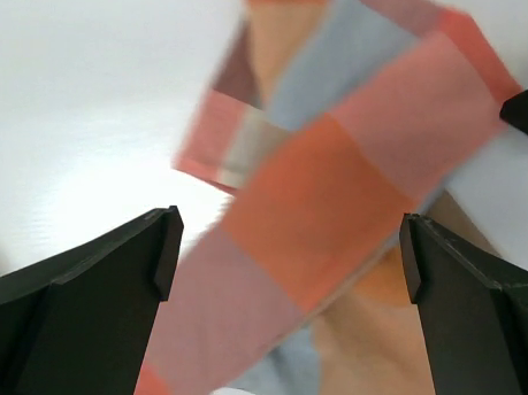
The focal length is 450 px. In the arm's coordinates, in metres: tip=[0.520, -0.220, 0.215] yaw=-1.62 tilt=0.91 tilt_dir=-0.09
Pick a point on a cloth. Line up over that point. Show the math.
Cloth: at (358, 87)
Going straight down, the gripper lands at: (286, 203)
Error right in the image ≈ 0.049 m
Error up in the image ≈ 0.080 m
Image right, in the arm's axes = (cos(yaw), sin(yaw)) = (cos(-1.62), sin(-1.62)) = (-0.049, -0.999)
Image up, in the arm's axes = (-sin(yaw), cos(yaw)) = (0.999, -0.049)
Move = error right × image right + error up × image up = 0.049 × (-0.049, -0.999) + 0.080 × (0.999, -0.049) = (0.078, -0.053) m
Goal = tip + move = (0.520, -0.220) + (0.078, -0.053) = (0.598, -0.273) m
Distance to move = √(0.078² + (-0.053)²) = 0.094 m
Lined up before moving (within 0.02 m)? 0.094 ≥ 0.02, so no
